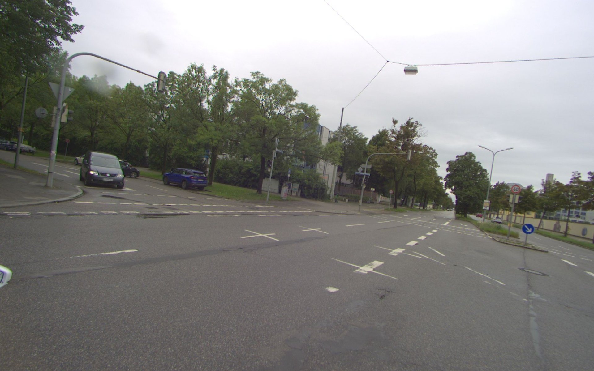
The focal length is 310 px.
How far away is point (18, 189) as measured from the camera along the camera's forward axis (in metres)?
10.4

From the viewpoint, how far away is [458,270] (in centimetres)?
775

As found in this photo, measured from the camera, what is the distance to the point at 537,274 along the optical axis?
8896 millimetres

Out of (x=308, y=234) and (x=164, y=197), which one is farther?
(x=164, y=197)

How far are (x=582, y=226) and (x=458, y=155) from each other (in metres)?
20.8

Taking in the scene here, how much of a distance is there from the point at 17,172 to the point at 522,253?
2531cm

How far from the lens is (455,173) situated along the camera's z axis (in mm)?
52609

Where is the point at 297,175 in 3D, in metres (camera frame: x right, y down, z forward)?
(-0.06, -2.26, 38.77)

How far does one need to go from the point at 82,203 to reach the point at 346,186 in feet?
195

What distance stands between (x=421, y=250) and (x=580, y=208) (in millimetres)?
37708

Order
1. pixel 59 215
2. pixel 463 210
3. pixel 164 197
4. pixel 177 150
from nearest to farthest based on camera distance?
pixel 59 215 → pixel 164 197 → pixel 177 150 → pixel 463 210

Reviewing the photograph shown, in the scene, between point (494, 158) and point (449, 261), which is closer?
point (449, 261)

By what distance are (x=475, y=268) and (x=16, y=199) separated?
527 inches

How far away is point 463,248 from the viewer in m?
12.7

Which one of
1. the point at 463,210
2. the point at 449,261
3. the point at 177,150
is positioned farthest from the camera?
the point at 463,210

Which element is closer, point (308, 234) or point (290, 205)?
point (308, 234)

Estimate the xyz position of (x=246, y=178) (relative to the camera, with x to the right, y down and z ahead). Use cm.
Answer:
(-684, -199, 4032)

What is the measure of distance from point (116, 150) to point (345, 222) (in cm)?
4952

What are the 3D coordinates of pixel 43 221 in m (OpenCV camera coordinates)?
(-5.77, 0.59, 6.90)

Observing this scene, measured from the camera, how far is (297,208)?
73.5ft

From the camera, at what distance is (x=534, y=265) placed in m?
10.8

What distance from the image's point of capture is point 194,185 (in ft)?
82.3

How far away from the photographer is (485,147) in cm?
4148
